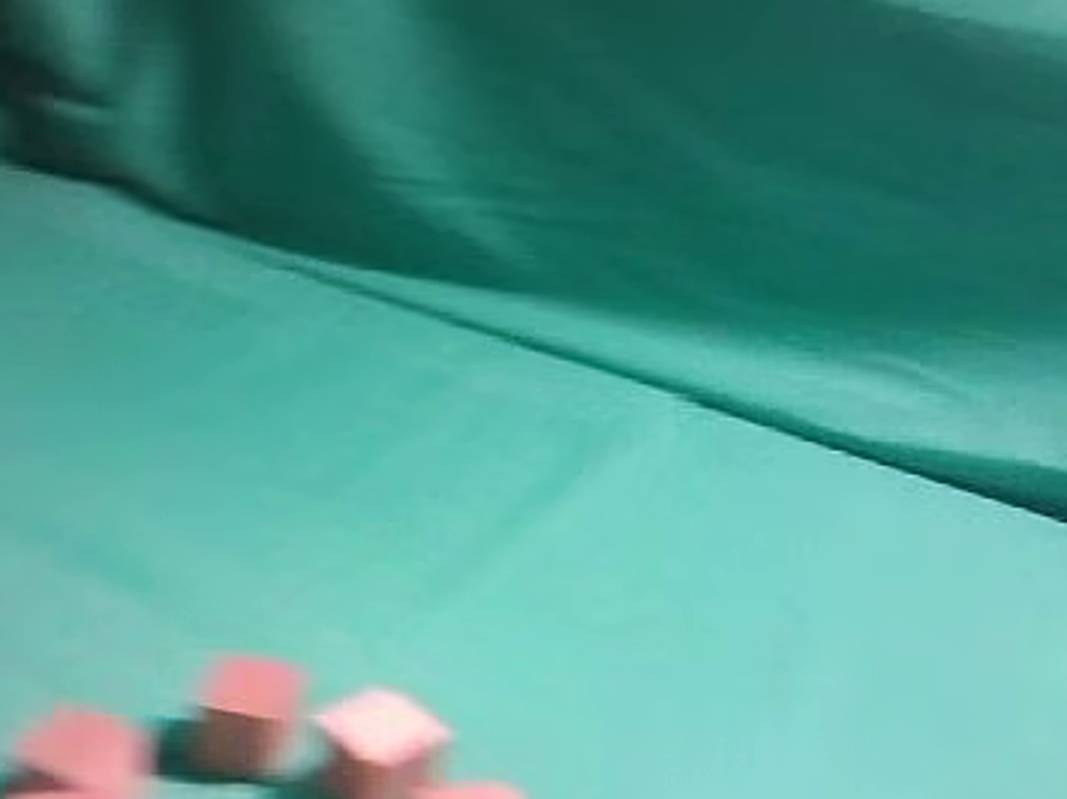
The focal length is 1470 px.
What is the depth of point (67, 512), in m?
0.632
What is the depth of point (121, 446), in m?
0.681
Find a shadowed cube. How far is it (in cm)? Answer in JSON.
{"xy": [383, 740], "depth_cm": 48.2}
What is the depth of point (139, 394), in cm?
72.5
